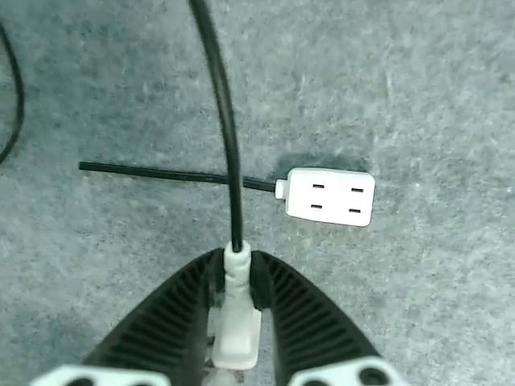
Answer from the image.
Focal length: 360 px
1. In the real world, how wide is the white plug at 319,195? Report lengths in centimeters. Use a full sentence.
The white plug at 319,195 measures 3.0 cm across.
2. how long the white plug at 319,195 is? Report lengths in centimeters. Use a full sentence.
The physical length of the white plug at 319,195 comes to roughly 5.7 cm.
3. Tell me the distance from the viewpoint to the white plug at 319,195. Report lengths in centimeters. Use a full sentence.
From the lens, the white plug at 319,195 is about 20.7 cm away.
